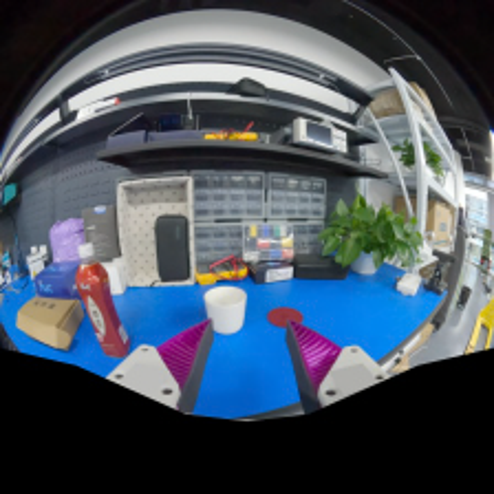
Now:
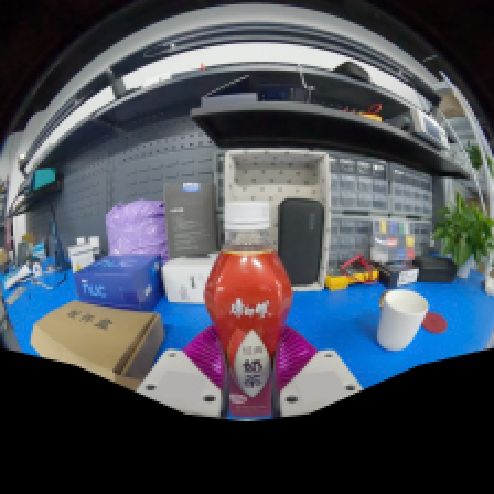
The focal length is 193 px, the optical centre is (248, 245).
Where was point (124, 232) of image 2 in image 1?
[61, 245]
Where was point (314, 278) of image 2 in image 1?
[186, 276]
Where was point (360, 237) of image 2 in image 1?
[234, 240]
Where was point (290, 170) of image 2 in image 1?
[168, 191]
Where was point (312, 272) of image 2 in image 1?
[183, 271]
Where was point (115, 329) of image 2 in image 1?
[57, 308]
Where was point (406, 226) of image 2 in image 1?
[283, 228]
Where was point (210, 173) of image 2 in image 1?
hidden
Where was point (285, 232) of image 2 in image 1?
[159, 241]
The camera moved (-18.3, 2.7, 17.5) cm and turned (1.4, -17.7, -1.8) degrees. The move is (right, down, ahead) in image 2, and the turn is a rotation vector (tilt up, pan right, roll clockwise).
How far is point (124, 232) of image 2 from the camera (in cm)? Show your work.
Match in image 1: (61, 245)
Lens distortion: too large to triangulate
Estimated depth: about 47.5 cm
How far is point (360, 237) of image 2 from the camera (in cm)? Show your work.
Match in image 1: (234, 240)
Lens distortion: too large to triangulate
Estimated depth: about 53.3 cm
